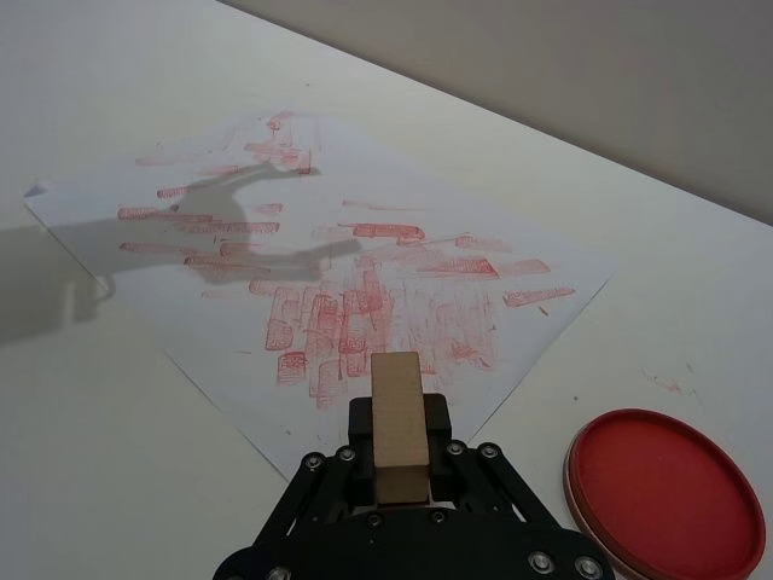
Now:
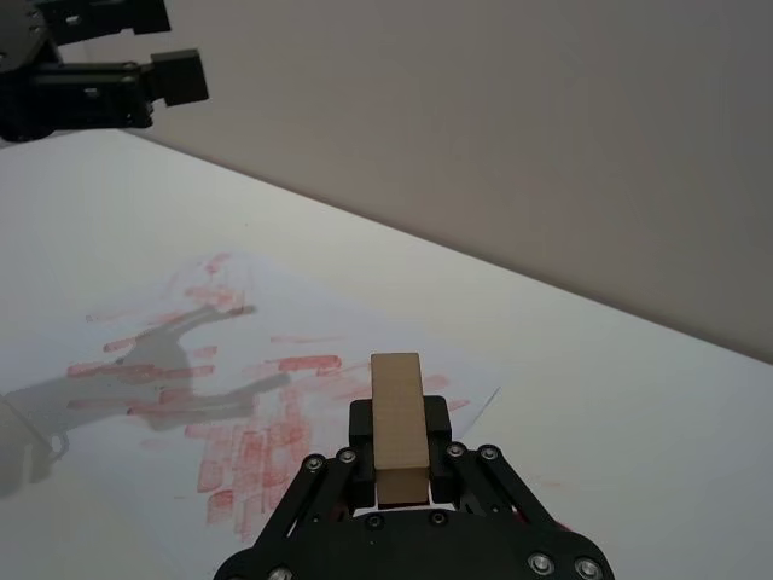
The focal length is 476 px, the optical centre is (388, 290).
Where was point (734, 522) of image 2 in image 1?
out of view
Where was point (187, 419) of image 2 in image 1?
[251, 275]
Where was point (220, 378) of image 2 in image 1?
[287, 237]
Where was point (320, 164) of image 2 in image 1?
[397, 24]
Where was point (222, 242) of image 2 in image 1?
[284, 100]
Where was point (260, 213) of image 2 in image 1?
[325, 75]
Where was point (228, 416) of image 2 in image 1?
[297, 276]
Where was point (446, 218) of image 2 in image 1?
[542, 94]
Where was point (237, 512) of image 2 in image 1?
[311, 376]
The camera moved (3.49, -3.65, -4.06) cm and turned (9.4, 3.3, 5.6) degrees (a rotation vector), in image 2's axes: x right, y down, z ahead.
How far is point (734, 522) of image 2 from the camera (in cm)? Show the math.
Match in image 1: out of view, so can't triangulate
Estimated depth ~ 23.6 cm
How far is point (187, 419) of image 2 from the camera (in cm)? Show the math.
Match in image 1: (251, 275)
Lens distortion: small
Corrected for the turn = (251, 275) rotated by (-9.4, -3.3, -5.6) degrees = (222, 369)
Disparity in y = 369 - 419 = -50 px
Pixels from centre = 369 - 290 = 79 px
Depth = (focal length * move down - pixels from centre * move ahead) / disparity = (476 * (-3.65) - 79 * (-4.06)) / (-50) = (-1737.4 - (-320.74)) / (-50) = -1416.66 / (-50) = 28.3 cm
